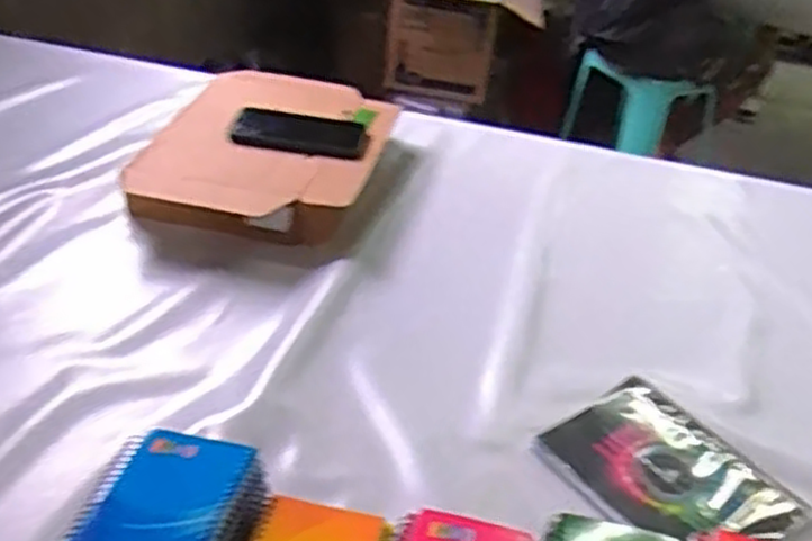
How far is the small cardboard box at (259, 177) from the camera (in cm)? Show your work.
Edges: (121, 184), (399, 112)
Real span ≈ 38.3 cm
Span in pixels = √((399 − 121)² + (184 − 112)²) = 287 px
Focal length ≈ 840 px
Distance = focal length × real span / span in pixels = 840 × 38.3 / 287 = 112.1 cm
